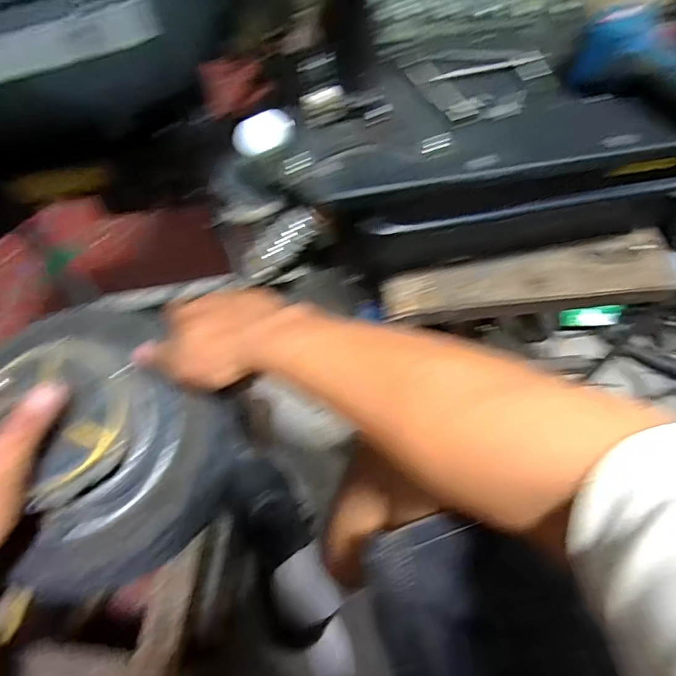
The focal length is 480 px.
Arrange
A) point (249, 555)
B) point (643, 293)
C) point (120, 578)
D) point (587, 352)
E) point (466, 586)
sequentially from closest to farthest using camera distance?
1. point (466, 586)
2. point (120, 578)
3. point (643, 293)
4. point (249, 555)
5. point (587, 352)

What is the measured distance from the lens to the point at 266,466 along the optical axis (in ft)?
2.41

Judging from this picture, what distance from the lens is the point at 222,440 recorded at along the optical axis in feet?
1.38

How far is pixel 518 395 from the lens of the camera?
245 mm

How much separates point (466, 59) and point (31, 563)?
0.60 metres

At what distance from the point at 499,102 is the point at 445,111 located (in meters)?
0.06

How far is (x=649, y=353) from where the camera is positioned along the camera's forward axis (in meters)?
0.92

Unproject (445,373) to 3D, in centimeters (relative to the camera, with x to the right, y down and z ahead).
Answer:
(5.9, 1.9, 26.2)

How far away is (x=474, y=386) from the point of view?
25.4 centimetres

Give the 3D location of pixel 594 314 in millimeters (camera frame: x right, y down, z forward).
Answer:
(495, -45, 923)

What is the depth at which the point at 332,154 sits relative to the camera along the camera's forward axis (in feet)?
1.40

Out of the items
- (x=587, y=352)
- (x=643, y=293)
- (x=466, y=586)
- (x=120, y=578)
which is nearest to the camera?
(x=466, y=586)

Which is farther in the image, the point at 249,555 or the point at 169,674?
the point at 249,555

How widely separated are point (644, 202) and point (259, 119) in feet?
1.58

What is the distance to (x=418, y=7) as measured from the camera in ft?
2.18

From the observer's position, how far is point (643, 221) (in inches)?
23.57

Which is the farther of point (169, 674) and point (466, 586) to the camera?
point (169, 674)

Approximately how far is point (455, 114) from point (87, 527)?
482mm

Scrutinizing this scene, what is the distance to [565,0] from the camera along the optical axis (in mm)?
668

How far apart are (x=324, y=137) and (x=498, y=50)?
23.8cm

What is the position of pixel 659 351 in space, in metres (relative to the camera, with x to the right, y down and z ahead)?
(0.622, 0.026, 0.923)

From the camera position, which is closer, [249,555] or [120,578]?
[120,578]

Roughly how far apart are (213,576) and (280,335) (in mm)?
488
